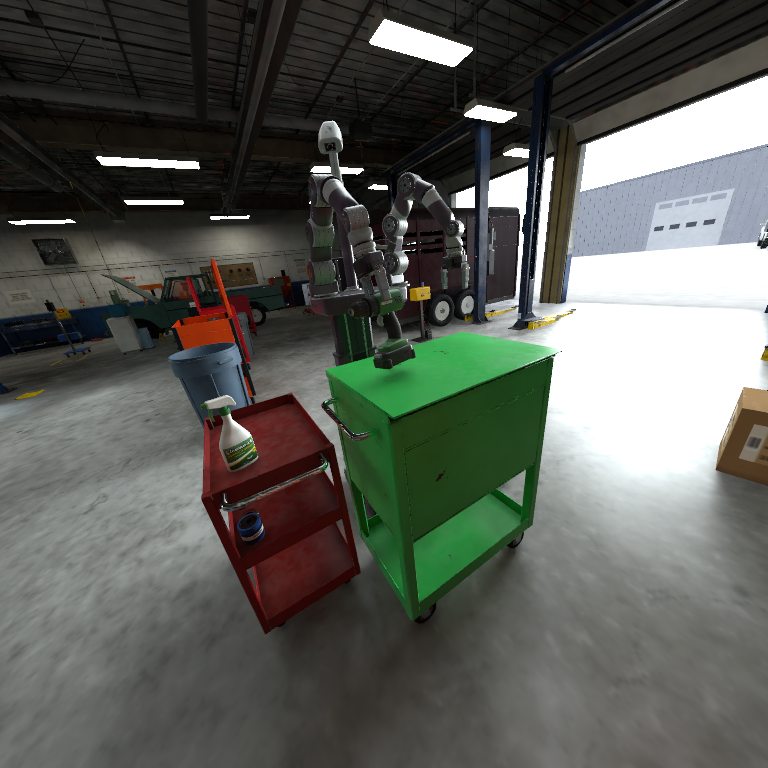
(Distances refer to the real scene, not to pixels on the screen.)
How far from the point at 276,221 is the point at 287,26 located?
10441mm

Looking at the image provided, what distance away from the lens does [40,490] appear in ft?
7.307

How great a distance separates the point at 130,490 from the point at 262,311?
7874 millimetres

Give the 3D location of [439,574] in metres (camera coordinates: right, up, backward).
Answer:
(0.227, -0.779, -1.151)

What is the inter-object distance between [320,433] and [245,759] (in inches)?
39.14

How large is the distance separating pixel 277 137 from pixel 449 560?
29.419 ft

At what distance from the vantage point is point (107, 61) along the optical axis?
4261 mm

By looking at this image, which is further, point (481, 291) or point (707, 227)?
point (707, 227)

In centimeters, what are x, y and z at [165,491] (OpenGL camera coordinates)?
(-159.1, -78.3, -204.9)

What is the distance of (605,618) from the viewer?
3.536 ft

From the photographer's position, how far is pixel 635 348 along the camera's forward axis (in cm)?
364.1

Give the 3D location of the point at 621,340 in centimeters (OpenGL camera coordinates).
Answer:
(336.2, 61.6, -398.5)

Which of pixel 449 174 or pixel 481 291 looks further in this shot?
pixel 449 174

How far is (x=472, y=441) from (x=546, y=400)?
1.261 feet

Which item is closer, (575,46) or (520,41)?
(575,46)

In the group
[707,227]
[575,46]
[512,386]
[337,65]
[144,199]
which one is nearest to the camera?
[512,386]

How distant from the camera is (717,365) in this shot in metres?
2.939

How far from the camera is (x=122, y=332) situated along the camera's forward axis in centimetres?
693.3

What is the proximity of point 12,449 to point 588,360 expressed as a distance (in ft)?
21.236

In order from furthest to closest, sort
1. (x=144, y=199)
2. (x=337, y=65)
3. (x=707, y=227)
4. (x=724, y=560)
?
(x=707, y=227) > (x=144, y=199) > (x=337, y=65) > (x=724, y=560)

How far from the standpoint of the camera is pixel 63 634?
4.057ft

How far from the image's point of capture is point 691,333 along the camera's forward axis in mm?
3934

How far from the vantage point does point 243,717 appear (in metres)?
0.939
